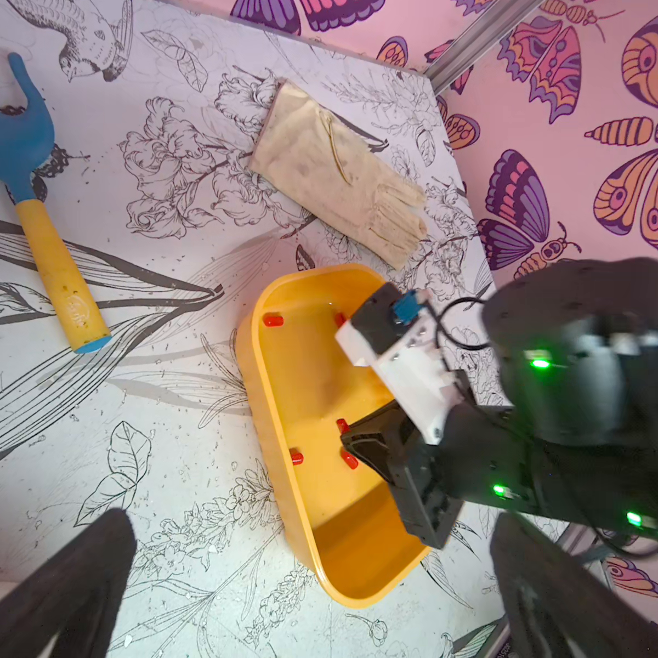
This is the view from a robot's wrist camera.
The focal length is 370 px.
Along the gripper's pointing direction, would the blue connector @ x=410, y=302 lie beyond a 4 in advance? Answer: yes
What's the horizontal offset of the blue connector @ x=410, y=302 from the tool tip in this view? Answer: 58 mm right, roughly.
